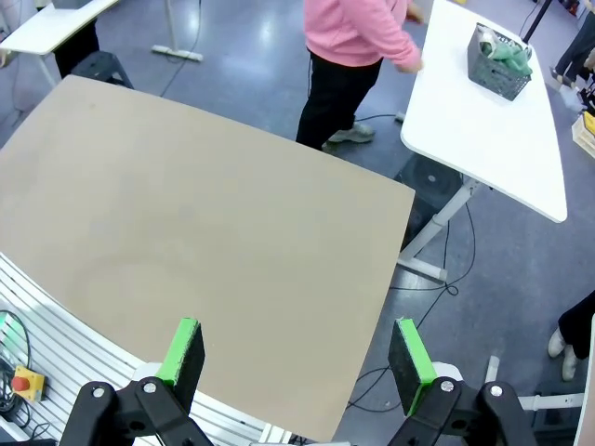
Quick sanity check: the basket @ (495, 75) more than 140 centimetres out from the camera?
no
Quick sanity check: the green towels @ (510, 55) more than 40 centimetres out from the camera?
yes
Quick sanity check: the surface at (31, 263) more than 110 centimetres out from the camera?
no
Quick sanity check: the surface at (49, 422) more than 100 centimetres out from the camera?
no
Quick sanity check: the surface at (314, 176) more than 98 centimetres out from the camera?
no
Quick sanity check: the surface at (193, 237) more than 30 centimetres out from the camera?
yes
